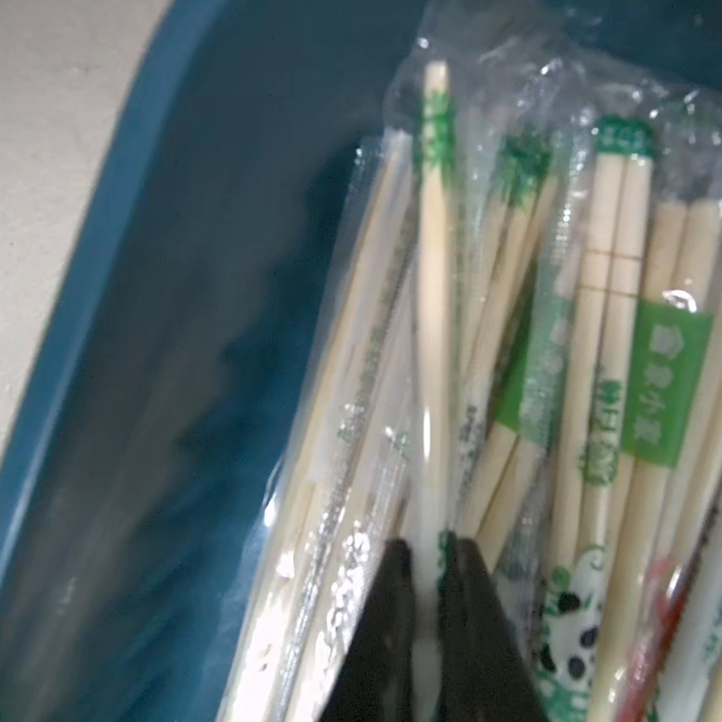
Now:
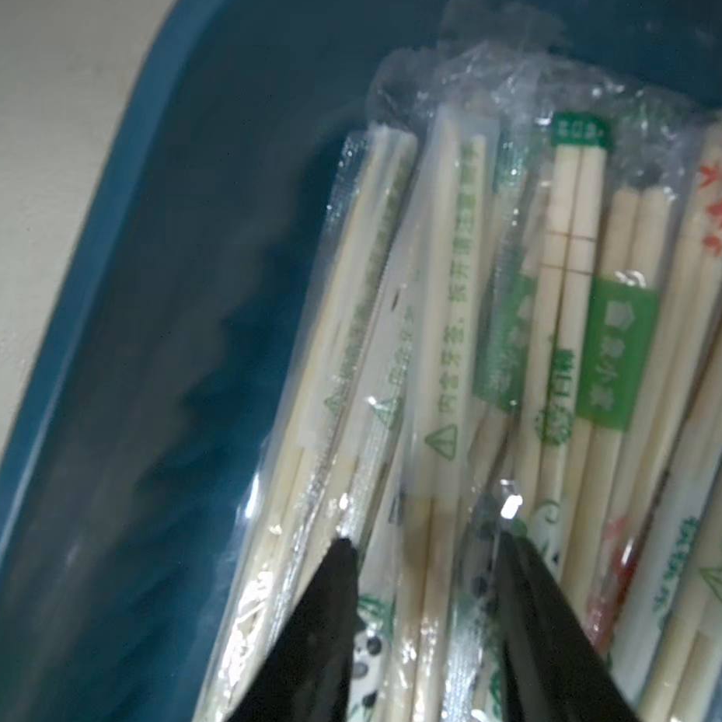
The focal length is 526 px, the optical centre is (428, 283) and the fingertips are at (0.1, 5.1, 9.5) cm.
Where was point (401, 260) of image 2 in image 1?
[419, 278]
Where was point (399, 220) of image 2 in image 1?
[417, 234]
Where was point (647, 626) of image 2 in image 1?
[695, 676]
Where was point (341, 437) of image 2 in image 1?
[355, 472]
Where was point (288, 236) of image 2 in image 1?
[297, 252]
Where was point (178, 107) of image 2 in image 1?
[188, 111]
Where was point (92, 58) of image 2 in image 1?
[79, 57]
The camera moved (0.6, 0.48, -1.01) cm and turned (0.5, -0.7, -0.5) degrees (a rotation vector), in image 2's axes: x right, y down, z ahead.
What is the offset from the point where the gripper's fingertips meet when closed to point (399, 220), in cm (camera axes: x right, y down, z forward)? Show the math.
Match in image 1: (417, 234)
Lens distortion: small
Without the rotation = (417, 234) rotated by (-0.5, 0.7, 0.5) degrees = (424, 239)
Disparity in x = 424 − 399 = 25 px
Pixels from centre = 424 − 428 = -4 px
Depth = (focal length × move right − pixels from centre × move ahead) / disparity = (526 × 0.6 − (-4) × (-1.01)) / 25 = (315.6 − 4.04) / 25 = 311.56 / 25 = 12.5 cm
Right of the camera = (x − centre x) × depth / focal length = (399 − 428) × 12.5 / 526 = -0.7 cm
Down from the camera = (y − centre y) × depth / focal length = (220 − 283) × 12.5 / 526 = -1.5 cm
Offset = (right, down, depth) − fingertips = (-0.7, -1.5, 12.5) − (0.1, 5.1, 9.5) = (-0.8, -6.6, 3.0) cm
Between the fingers? no
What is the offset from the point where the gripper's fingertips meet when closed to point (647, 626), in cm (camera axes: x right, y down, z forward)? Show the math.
Match in image 1: (695, 676)
Lens distortion: small
Without the rotation = (695, 676) rotated by (-0.5, 0.7, 0.5) degrees = (701, 688)
Disparity in y = 688 − 626 = 62 px
Pixels from centre = 688 − 283 = 405 px
Depth = (focal length × move down − pixels from centre × move ahead) / disparity = (526 × 0.48 − 405 × (-1.01)) / 62 = (252.48 − (-409.05)) / 62 = 661.53 / 62 = 10.7 cm
Right of the camera ≈ 4.5 cm
Down from the camera ≈ 6.5 cm
Offset = (right, down, depth) − fingertips = (4.5, 6.5, 10.7) − (0.1, 5.1, 9.5) = (4.4, 1.4, 1.2) cm
Between the fingers? no
